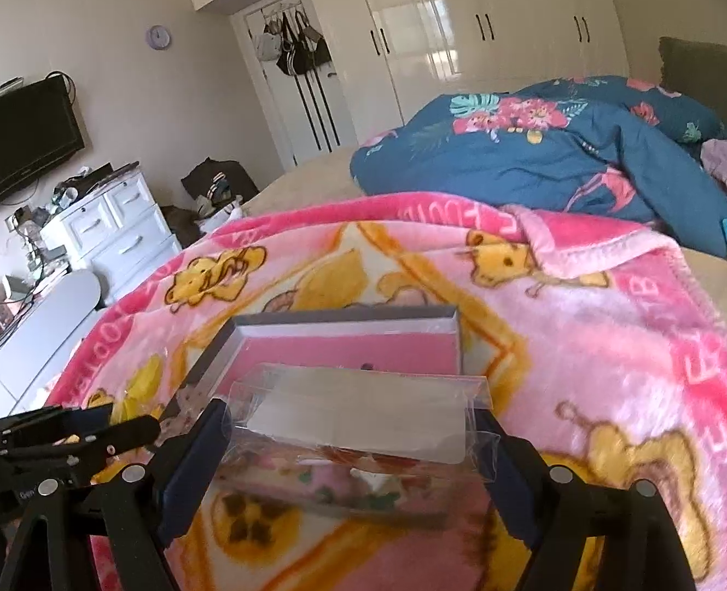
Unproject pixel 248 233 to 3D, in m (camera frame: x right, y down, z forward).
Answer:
(-0.265, -0.147, 0.742)

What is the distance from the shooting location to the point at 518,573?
151 mm

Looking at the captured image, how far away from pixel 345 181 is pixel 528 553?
1.068 metres

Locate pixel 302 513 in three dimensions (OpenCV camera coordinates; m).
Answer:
(-0.048, 0.177, 0.230)

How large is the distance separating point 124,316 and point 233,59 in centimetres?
310.9

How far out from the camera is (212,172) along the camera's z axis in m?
2.048

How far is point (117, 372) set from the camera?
1.466ft

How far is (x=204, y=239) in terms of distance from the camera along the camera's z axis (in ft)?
2.431

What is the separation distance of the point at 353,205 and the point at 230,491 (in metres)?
0.548

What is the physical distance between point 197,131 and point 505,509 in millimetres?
2774

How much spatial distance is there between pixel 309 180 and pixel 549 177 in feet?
2.990

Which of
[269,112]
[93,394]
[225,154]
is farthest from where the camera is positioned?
[269,112]

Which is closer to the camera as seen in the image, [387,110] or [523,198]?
[523,198]

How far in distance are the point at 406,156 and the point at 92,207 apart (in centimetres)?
133.0

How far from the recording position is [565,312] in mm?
334

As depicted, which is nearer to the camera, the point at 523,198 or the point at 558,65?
the point at 523,198

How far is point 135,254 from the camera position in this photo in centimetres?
129.8

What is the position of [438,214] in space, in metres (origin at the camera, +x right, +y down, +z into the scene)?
(0.123, -0.133, 0.531)

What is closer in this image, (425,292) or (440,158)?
(425,292)

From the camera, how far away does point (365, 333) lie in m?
0.400

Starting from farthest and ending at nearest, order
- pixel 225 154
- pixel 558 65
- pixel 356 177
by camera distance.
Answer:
pixel 225 154
pixel 558 65
pixel 356 177

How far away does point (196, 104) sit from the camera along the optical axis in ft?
6.846

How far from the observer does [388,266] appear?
510mm
